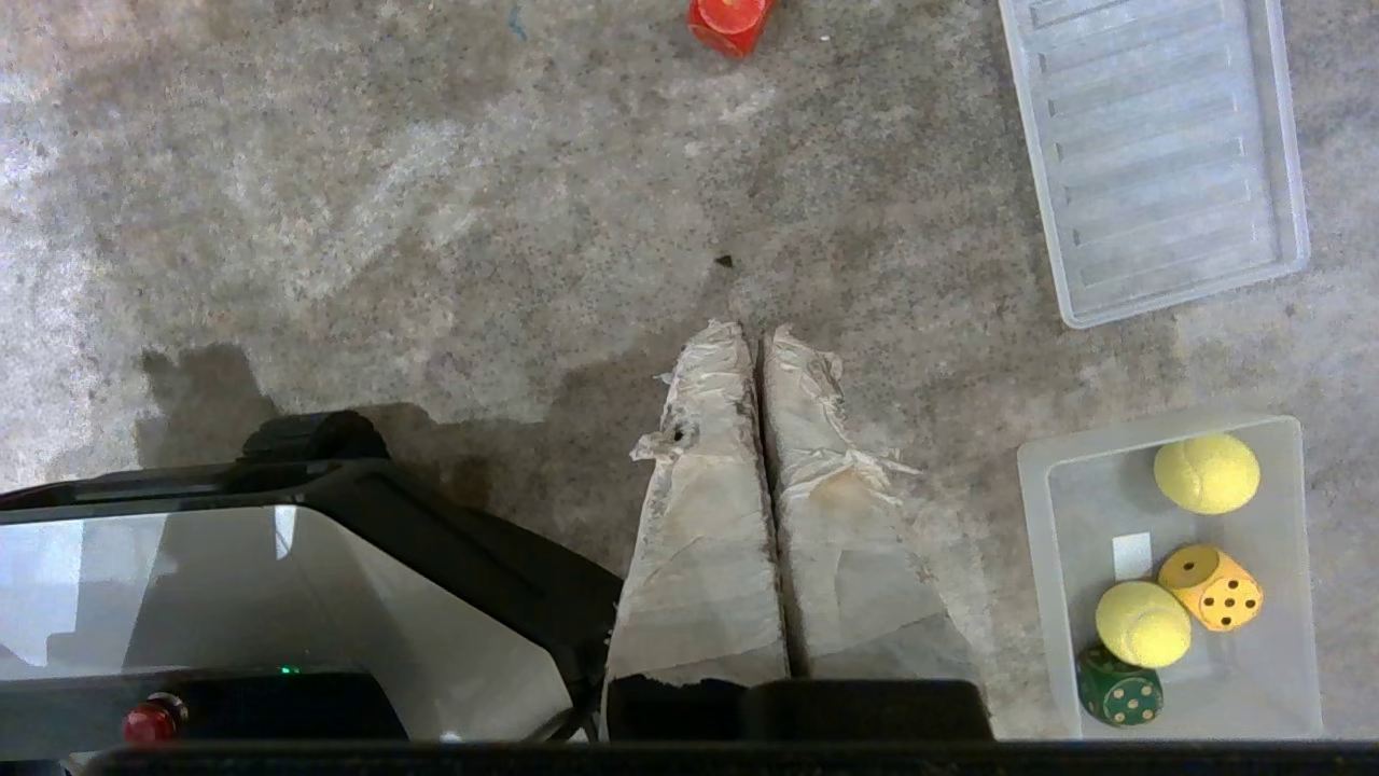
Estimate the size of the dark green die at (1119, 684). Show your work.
Physical size ≈ 5.1 cm
Edge pixels: (1102, 720), (1129, 663)
Size in the image = √((1129 − 1102)² + (720 − 663)²) = 63 px
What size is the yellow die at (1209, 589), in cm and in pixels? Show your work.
Physical size ≈ 5.2 cm
Edge pixels: (1189, 611), (1236, 562)
Size in the image = √((1236 − 1189)² + (611 − 562)²) = 68 px
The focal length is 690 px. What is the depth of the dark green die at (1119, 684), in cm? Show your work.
Depth = focal length × physical size / size in the image = 690 × 5.1 / 63 = 55.9 cm
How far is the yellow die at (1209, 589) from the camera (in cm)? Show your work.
Depth = focal length × physical size / size in the image = 690 × 5.2 / 68 = 52.8 cm
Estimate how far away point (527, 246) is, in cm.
56.0
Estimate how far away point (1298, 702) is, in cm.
53.0
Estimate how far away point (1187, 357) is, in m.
0.543
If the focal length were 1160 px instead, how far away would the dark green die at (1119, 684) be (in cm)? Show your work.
Depth = focal length × physical size / size in the image = 1160 × 5.1 / 63 = 93.9 cm
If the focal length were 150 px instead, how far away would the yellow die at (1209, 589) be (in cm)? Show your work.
Depth = focal length × physical size / size in the image = 150 × 5.2 / 68 = 11.5 cm
